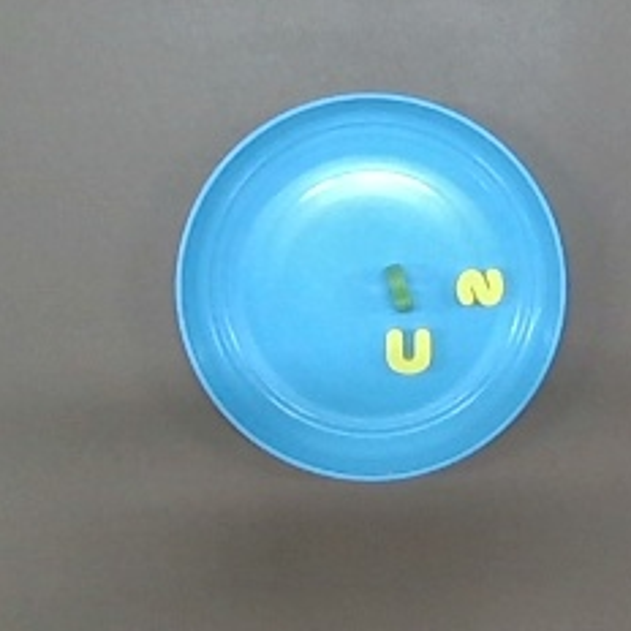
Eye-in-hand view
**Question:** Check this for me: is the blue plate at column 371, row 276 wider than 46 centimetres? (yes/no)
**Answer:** no

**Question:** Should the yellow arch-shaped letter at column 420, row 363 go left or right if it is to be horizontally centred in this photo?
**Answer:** left

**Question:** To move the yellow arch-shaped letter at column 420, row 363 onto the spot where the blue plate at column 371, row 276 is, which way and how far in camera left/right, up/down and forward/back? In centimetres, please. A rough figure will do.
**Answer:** left: 3 centimetres, up: 5 centimetres, back: 0 centimetres

